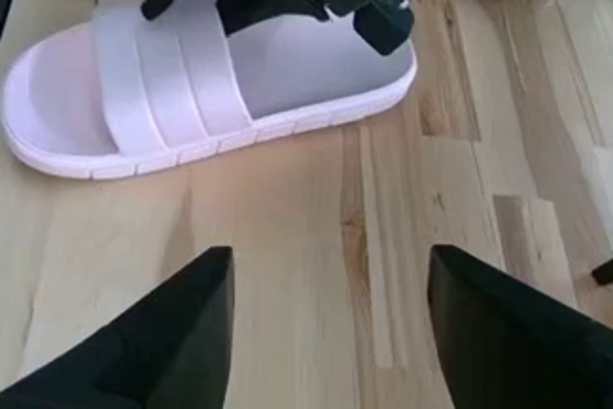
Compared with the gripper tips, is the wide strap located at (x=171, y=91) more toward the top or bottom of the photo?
top
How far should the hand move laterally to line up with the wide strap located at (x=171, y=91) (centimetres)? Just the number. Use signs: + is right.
-7.0
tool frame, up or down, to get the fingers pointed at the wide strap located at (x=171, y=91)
down
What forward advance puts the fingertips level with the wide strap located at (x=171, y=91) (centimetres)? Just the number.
21.8
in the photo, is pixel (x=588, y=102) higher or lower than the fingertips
higher
